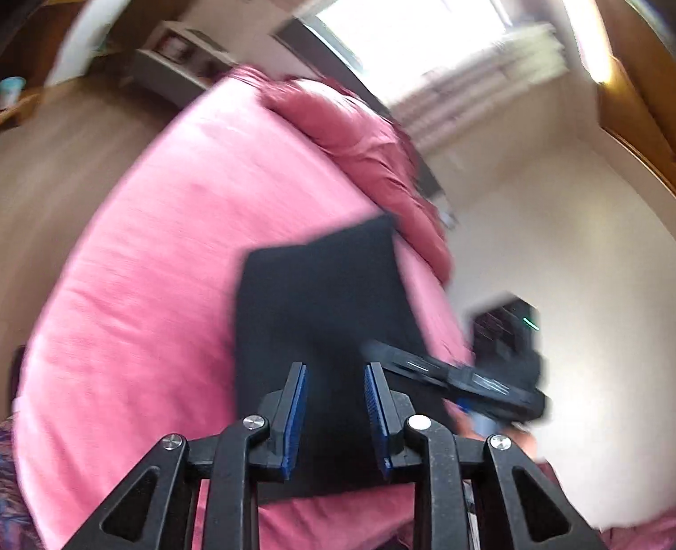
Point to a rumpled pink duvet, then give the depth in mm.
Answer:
[364, 140], 1084 mm

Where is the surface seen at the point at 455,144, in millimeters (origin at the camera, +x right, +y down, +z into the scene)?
(1022, -1159, 2064)

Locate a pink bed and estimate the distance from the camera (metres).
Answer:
(163, 252), 0.238 metres

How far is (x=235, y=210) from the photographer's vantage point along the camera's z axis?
0.370 m

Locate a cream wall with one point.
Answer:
[587, 252]

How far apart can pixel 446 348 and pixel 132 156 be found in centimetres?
142.0

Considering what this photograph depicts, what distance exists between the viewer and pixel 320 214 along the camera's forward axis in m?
0.621

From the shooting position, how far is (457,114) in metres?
1.702

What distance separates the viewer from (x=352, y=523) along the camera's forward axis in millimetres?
209

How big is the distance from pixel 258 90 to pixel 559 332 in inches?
93.39

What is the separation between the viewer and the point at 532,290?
1.842m

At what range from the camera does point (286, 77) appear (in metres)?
1.273

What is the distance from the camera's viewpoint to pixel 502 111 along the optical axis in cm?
181.7

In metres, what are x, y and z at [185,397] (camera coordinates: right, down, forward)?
(-0.122, 0.096, 0.180)

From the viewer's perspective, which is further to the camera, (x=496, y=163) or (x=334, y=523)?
(x=496, y=163)

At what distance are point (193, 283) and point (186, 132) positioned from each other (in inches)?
12.19

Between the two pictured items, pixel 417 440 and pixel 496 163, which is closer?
pixel 417 440

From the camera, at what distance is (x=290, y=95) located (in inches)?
33.32

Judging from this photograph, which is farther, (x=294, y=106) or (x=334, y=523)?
(x=294, y=106)

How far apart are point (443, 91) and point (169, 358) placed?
7.061 ft
